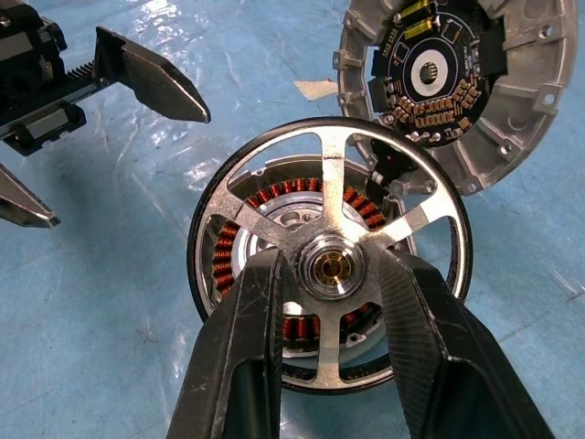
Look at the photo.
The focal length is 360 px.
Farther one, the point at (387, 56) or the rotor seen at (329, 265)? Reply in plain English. The farther one is the point at (387, 56).
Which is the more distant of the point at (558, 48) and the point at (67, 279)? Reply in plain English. The point at (67, 279) lies farther out.
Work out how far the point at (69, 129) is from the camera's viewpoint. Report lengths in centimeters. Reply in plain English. 17.9 cm.
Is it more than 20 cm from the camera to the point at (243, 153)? No
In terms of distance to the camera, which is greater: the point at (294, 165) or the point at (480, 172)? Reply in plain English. I think the point at (294, 165).
